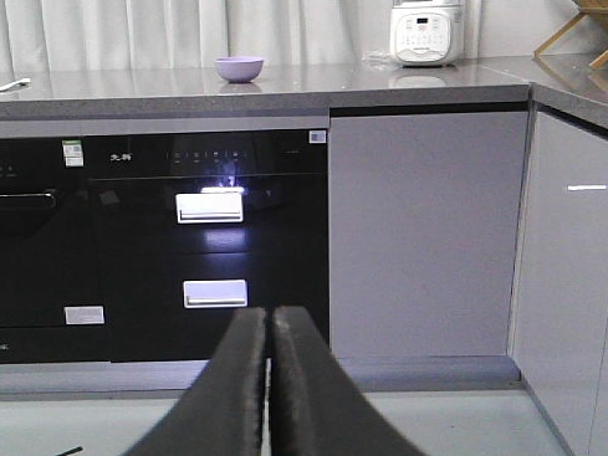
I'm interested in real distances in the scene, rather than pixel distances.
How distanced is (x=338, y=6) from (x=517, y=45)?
1.902 feet

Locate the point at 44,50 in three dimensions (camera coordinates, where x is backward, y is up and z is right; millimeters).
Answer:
(-1966, 582, -850)

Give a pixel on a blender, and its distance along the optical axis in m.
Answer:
[428,1], 1.761 m

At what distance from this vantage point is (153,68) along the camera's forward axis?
1937mm

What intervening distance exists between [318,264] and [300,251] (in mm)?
58

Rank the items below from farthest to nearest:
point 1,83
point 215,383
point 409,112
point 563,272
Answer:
point 1,83, point 409,112, point 563,272, point 215,383

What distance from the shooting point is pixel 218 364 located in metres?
0.094

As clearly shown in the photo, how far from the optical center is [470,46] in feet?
6.424

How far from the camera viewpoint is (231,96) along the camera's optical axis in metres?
1.393

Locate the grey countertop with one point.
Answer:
(124, 86)

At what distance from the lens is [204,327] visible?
1.630 meters

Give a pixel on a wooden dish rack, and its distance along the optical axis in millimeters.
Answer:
[602,1], 1684 millimeters

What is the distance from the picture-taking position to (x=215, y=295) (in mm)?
1595

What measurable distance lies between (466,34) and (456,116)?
0.639 m

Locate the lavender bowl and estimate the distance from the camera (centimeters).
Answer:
(238,68), 153.0 centimeters

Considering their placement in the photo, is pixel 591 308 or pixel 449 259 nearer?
pixel 591 308

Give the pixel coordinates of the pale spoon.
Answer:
(13, 86)

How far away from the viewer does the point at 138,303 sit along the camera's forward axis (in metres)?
1.597

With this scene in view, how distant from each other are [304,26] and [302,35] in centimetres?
2.7

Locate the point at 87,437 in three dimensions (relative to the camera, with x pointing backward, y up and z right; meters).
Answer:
(-1.544, -0.523, -0.538)

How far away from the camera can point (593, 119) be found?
3.734 ft

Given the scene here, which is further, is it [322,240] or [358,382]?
[358,382]
